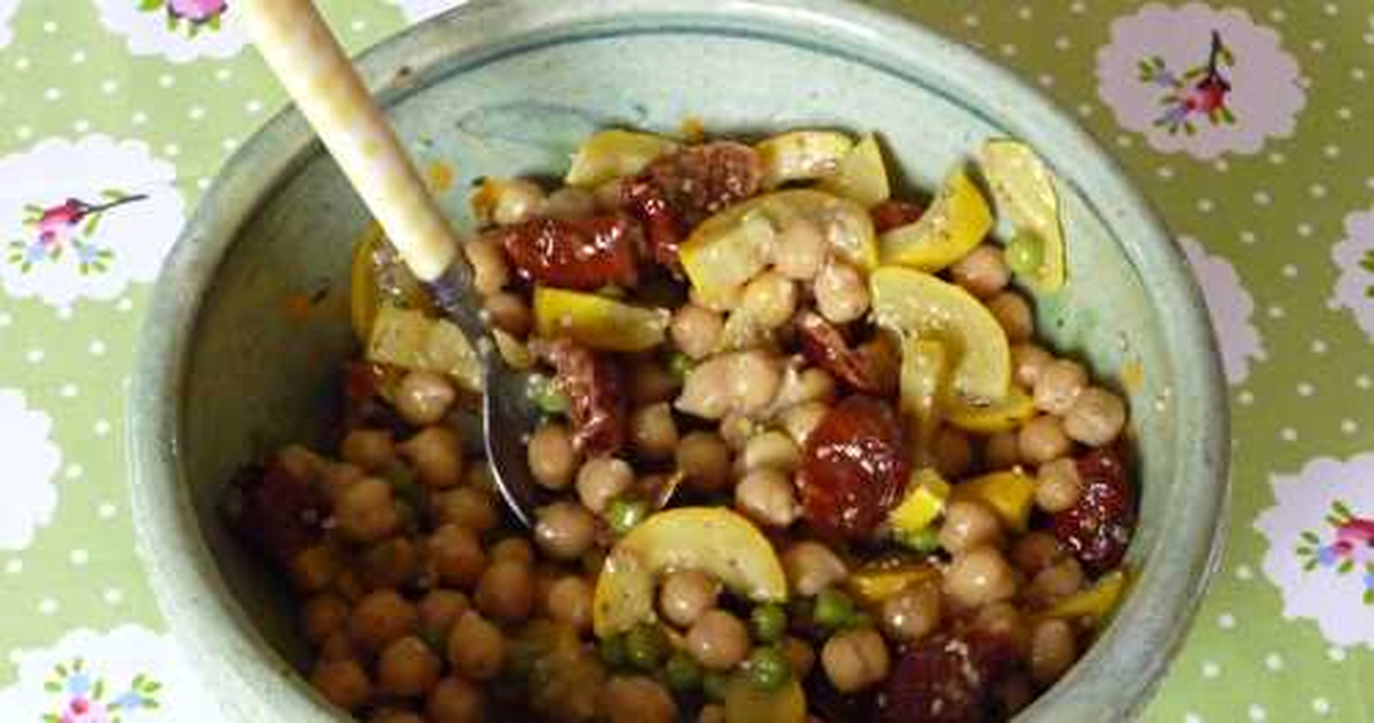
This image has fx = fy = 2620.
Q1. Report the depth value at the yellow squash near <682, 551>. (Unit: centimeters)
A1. 61.1 cm

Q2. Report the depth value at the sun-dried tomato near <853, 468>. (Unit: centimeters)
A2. 60.6 cm

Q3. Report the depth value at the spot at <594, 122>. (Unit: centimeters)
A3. 66.1 cm

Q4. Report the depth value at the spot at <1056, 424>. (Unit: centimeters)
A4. 62.7 cm

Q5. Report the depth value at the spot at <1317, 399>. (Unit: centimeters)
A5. 67.2 cm

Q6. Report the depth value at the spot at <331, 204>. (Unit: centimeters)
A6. 62.6 cm

